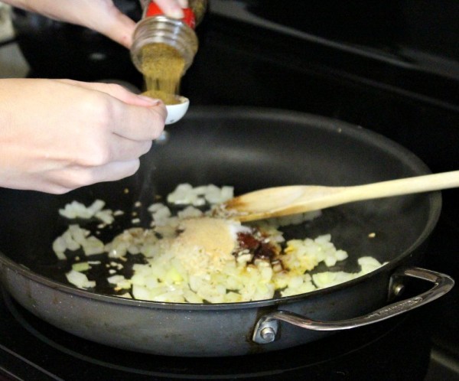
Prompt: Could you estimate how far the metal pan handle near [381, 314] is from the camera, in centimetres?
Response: About 56 centimetres

